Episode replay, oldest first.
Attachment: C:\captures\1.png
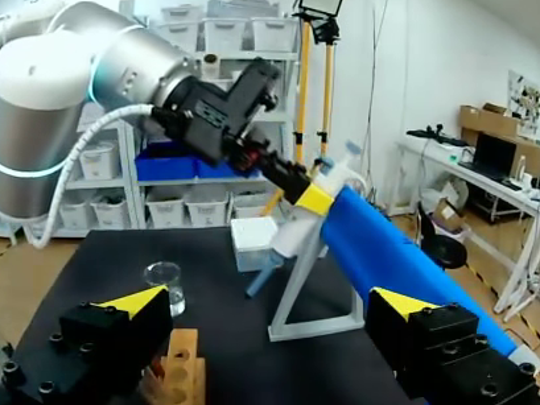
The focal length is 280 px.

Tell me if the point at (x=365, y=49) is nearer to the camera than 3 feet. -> no
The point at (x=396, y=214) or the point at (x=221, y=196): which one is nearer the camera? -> The point at (x=221, y=196) is closer.
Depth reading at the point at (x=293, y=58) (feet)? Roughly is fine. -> Depth: 5 feet.
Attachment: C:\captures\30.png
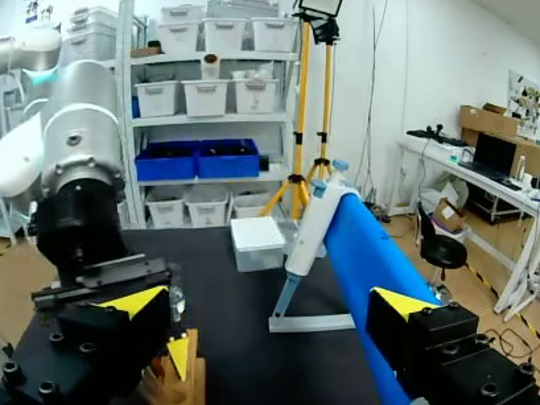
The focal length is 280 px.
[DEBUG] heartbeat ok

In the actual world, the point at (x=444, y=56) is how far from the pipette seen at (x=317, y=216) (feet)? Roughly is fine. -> The distance is about 10 feet.
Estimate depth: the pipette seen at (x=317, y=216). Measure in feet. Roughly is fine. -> Depth: 1 foot.
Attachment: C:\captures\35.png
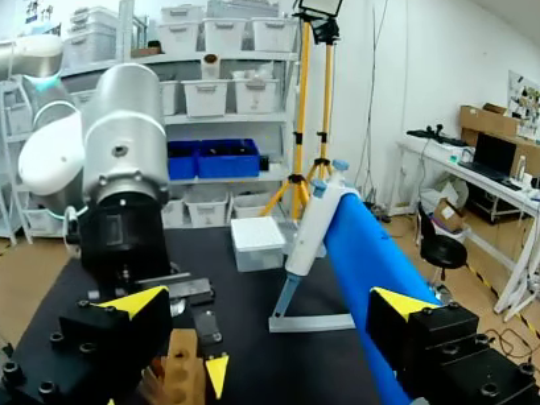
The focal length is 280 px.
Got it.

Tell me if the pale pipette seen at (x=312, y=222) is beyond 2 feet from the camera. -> no
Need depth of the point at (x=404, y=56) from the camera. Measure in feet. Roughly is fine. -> 7 feet or so.
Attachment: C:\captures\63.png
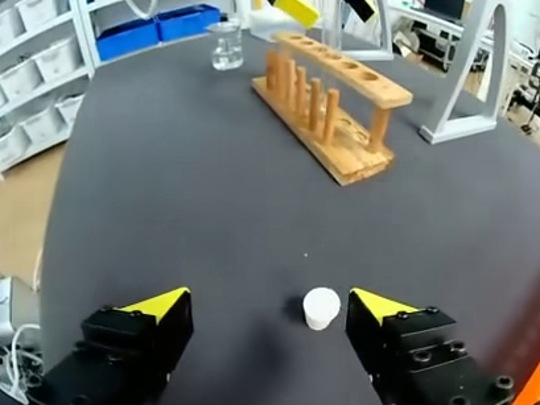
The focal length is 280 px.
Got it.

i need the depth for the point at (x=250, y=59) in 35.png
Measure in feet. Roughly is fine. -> 6 feet.
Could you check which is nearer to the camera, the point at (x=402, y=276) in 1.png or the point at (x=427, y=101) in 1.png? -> The point at (x=402, y=276) in 1.png sits closer.
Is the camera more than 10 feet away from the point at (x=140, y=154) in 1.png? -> no
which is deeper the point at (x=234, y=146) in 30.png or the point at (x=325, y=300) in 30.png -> It would be the point at (x=234, y=146) in 30.png.
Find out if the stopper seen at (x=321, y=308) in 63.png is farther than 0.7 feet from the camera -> no
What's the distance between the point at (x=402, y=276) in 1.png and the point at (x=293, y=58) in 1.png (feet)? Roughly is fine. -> Approximately 6 feet.
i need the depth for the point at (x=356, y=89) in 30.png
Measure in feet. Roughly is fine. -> Depth: 8 feet.
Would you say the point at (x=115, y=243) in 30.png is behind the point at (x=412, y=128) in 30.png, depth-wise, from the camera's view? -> no
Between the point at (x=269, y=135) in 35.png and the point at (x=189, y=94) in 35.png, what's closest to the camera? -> The nearer one is the point at (x=189, y=94) in 35.png.
